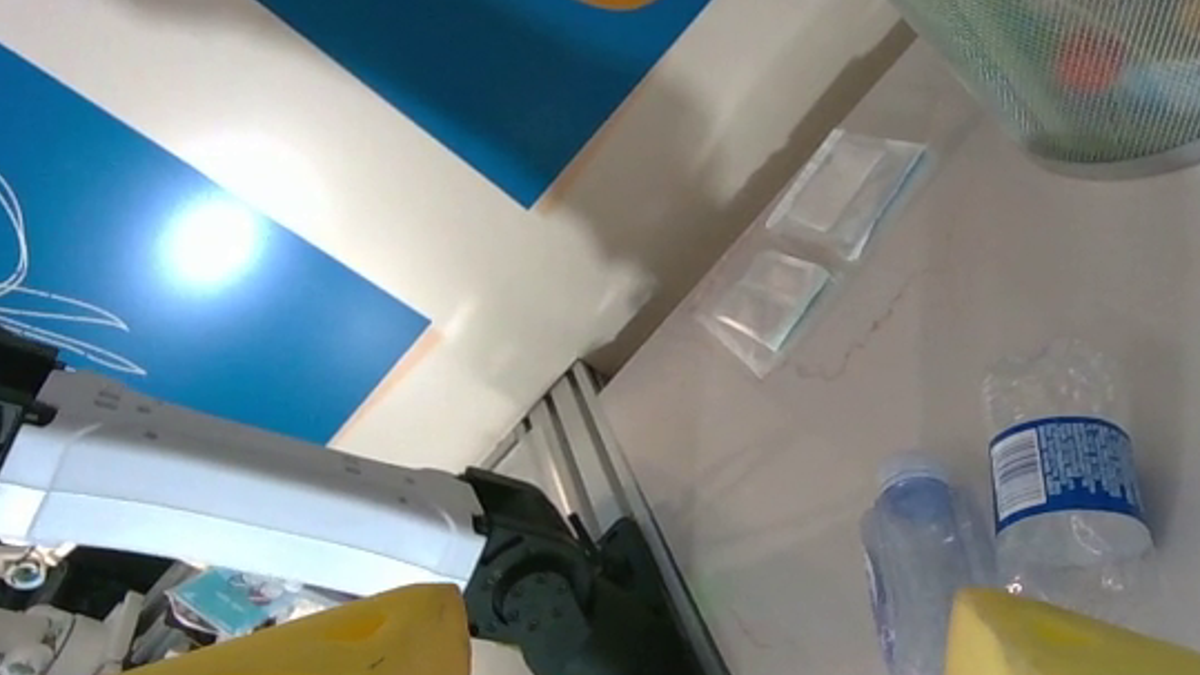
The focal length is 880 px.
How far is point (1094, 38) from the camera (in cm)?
39.8
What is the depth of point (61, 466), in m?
0.327
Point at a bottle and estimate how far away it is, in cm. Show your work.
Location: (1071, 533)
Edge pixels: (993, 484), (1133, 474)
Span in the image = sqrt((1133 - 993)**2 + (484 - 474)**2) = 140 px
Real span ~ 5.3 cm
Depth = focal length * real span / span in the image = 880 * 5.3 / 140 = 33.3 cm
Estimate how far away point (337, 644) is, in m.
0.076
